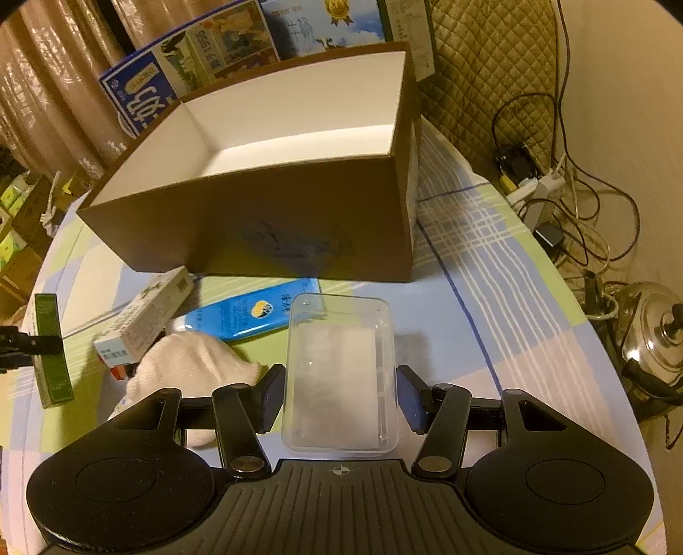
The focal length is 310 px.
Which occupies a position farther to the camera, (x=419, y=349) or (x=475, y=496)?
(x=419, y=349)

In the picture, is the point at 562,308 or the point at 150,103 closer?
the point at 562,308

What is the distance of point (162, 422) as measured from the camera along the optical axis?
6.6 cm

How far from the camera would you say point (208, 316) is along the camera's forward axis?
0.26 meters

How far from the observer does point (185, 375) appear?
0.658ft

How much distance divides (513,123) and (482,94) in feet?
0.38

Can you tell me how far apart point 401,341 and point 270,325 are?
10.3 centimetres

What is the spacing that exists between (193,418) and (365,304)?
0.10 meters

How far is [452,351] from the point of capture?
0.684 ft

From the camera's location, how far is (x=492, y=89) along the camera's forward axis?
1.781ft

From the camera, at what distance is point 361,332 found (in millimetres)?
147

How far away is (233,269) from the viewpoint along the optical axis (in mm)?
287

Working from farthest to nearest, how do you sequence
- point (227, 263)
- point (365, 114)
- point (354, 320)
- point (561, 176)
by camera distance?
point (561, 176) → point (365, 114) → point (227, 263) → point (354, 320)

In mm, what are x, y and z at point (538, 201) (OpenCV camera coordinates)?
(375, -179, 506)

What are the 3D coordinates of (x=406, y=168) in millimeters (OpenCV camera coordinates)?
(43, -84, 197)

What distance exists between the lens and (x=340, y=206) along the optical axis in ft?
0.62

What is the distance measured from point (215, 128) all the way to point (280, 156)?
13.8cm

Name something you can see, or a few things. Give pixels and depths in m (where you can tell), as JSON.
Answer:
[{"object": "clear plastic container", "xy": [342, 371]}, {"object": "kettle", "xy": [653, 332]}, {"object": "brown cardboard box", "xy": [299, 231], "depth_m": 0.217}, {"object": "white cloth", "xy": [192, 366], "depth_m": 0.204}, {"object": "white carton", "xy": [144, 315], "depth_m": 0.224}, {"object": "blue tube", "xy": [247, 315], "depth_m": 0.259}]
